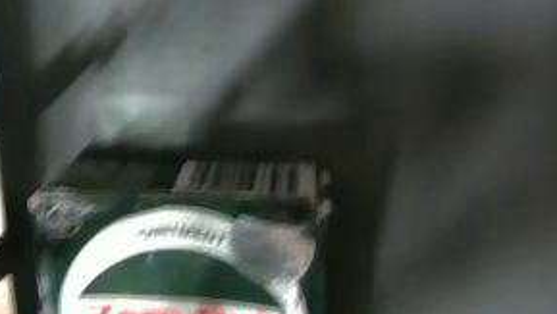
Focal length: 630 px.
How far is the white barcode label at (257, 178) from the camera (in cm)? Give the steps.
Physical size ≈ 3.1 cm
Opposite edges: (180, 174), (317, 182)
Size in pixels = √((317 - 180)² + (182 - 174)²) = 137 px
Depth = focal length × physical size / size in pixels = 630 × 3.1 / 137 = 14.3 cm
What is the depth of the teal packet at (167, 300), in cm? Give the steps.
Physical size ≈ 6.1 cm
Opposite edges: (41, 295), (322, 307)
Size in pixels = √((322 - 41)² + (307 - 295)²) = 281 px
Depth = focal length × physical size / size in pixels = 630 × 6.1 / 281 = 13.7 cm
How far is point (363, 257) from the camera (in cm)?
15.8
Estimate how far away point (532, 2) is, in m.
0.14
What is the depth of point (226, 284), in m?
0.13
